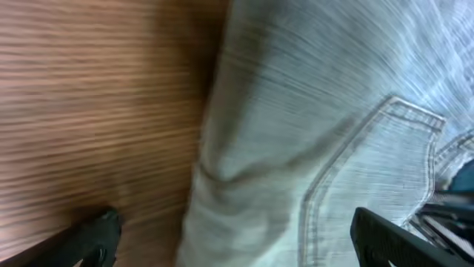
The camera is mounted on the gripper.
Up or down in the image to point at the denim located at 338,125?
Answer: up
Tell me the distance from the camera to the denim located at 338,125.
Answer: 5.8 inches
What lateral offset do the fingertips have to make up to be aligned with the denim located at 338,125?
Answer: right: 2.5 inches
